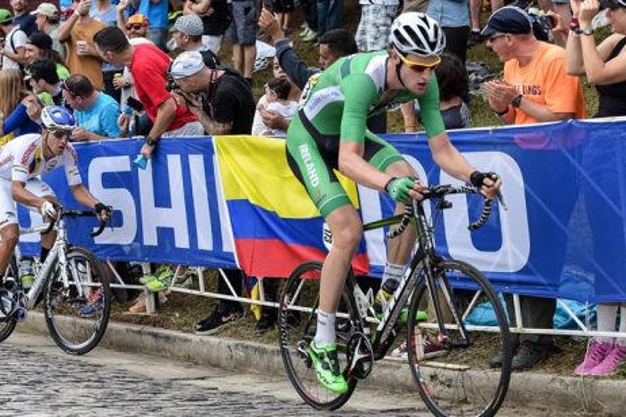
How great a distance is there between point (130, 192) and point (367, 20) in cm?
455

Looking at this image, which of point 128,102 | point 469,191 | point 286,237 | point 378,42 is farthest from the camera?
point 378,42

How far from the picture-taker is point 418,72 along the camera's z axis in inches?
344

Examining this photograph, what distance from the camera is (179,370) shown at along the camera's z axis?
11.9m

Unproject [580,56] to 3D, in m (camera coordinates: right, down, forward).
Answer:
(1.72, -0.98, 9.67)

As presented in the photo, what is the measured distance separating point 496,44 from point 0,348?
5.38 metres

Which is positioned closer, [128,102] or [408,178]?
[408,178]

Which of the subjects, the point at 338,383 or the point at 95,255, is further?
the point at 95,255

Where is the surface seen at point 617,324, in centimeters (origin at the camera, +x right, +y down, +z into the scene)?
(192, 73, 953)

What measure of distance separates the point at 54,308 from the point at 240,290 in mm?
1632

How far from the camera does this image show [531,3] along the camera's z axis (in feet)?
59.0

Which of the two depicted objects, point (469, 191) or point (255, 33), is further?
point (255, 33)

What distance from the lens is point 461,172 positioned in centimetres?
888

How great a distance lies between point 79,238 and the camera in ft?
46.9

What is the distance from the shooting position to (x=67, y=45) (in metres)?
18.6

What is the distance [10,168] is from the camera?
1355cm

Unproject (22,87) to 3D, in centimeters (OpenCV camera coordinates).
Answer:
(-296, -123, 1549)

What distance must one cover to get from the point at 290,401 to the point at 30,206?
4.10 metres

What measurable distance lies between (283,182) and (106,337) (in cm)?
260

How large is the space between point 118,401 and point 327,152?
2100 mm

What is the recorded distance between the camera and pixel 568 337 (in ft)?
32.9

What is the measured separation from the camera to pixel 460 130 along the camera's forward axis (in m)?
9.94

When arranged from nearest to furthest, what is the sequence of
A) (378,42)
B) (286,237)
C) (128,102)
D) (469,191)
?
(469,191)
(286,237)
(128,102)
(378,42)
